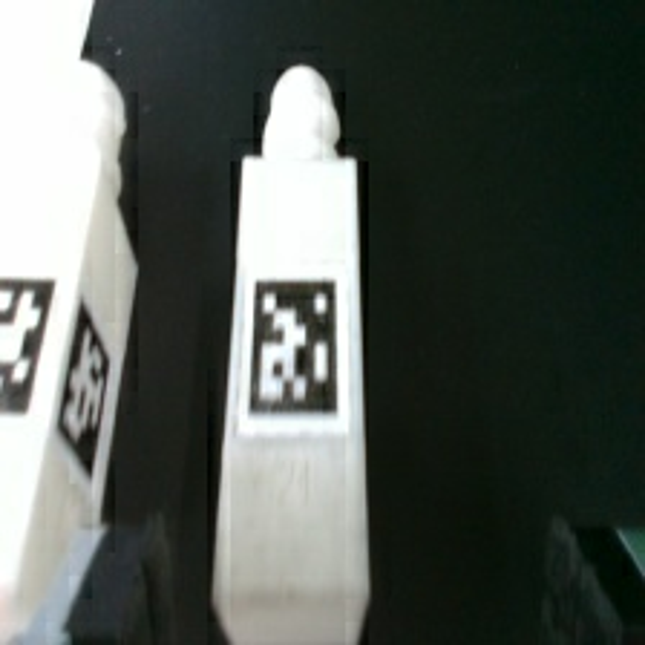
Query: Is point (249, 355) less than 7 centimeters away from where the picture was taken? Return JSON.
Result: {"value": false}
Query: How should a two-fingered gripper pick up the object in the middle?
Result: Close the fingers on the two long, flat sides of its body, keeping clear of the neighbour on the left.
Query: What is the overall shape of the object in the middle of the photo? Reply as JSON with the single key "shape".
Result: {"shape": "long rectangular post with a narrower rounded end"}
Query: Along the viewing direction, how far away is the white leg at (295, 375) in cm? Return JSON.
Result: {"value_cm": 10.0}
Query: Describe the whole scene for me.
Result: Long white posts with narrower, rounded ends lie on a black surface, one in the middle and another at the left edge. They carry square-patterned black-and-white markers on their sides. Blurry dark gripper parts show at the bottom corners.
